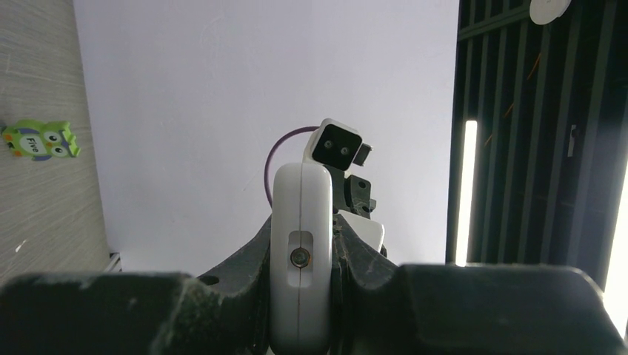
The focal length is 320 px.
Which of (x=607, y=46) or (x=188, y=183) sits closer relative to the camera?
(x=188, y=183)

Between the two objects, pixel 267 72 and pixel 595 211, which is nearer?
pixel 267 72

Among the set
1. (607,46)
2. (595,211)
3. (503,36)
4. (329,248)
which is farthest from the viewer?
(503,36)

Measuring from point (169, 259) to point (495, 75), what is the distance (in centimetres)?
239.8

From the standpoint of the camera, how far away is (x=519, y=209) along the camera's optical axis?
2.12 m

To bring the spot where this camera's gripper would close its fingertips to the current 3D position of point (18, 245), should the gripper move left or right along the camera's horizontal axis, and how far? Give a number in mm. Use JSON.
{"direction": "left", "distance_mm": 380}

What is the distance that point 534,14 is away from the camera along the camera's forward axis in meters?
1.83

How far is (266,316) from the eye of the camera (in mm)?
89

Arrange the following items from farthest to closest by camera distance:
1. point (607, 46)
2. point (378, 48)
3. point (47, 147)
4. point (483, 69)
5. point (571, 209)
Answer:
1. point (483, 69)
2. point (571, 209)
3. point (607, 46)
4. point (378, 48)
5. point (47, 147)

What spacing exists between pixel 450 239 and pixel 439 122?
2.13 meters

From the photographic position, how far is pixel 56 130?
40.7 cm

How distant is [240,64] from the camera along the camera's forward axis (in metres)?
0.76

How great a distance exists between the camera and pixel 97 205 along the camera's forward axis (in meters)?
0.66

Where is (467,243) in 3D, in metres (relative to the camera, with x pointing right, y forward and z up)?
(1.239, 2.564, -0.527)

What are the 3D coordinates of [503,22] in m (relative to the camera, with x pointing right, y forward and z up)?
(1.258, 2.104, 1.037)

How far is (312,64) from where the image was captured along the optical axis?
800 mm

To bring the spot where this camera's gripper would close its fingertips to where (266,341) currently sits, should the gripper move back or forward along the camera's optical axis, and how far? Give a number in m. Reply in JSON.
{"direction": "back", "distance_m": 0.059}

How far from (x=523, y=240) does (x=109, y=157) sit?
7.392 ft

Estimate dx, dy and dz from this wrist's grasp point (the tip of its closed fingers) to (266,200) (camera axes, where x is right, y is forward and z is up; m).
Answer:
(-0.118, 0.680, -0.040)

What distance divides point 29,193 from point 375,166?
730mm

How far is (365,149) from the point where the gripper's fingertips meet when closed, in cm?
19.8

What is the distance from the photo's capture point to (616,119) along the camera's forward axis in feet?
5.15

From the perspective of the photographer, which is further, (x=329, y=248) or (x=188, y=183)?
(x=188, y=183)

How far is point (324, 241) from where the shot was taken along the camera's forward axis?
3.38 inches

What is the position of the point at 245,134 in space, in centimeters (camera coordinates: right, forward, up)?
(-16.8, 78.5, 10.8)

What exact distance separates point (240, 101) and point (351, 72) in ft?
0.97

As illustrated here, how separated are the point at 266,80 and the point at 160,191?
1.207ft
